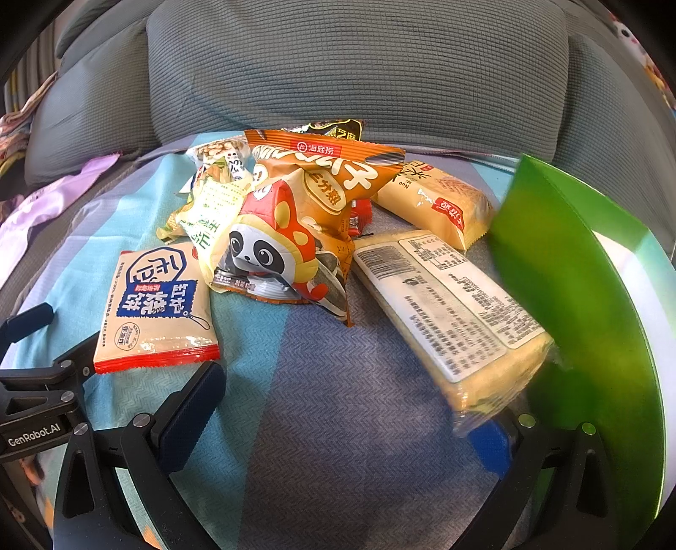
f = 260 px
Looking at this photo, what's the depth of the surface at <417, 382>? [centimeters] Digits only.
10.8
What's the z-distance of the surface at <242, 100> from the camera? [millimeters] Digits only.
257
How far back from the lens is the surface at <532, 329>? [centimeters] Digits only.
8.1
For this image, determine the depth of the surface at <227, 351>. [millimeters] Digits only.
115
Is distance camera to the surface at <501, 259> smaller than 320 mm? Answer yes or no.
Yes
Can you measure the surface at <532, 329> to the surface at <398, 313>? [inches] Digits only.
2.3
